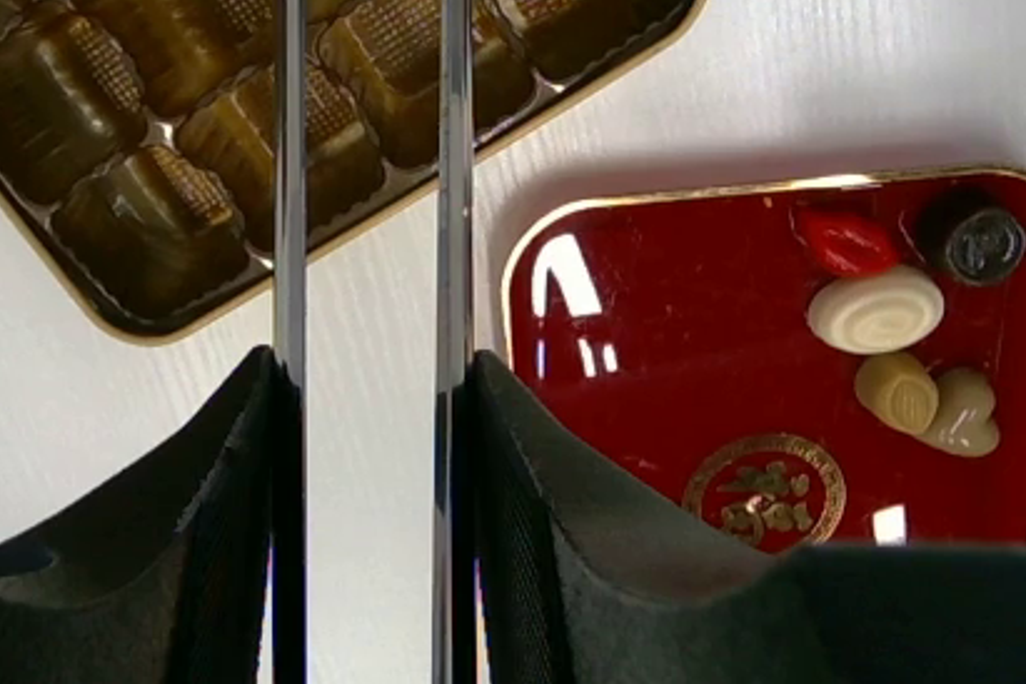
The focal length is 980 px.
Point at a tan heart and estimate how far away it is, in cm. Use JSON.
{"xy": [967, 433], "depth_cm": 30.9}
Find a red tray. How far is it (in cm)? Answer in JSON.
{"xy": [655, 310], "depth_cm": 31.1}
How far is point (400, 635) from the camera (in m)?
0.361
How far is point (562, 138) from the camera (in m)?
0.295
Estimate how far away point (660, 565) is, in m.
0.071
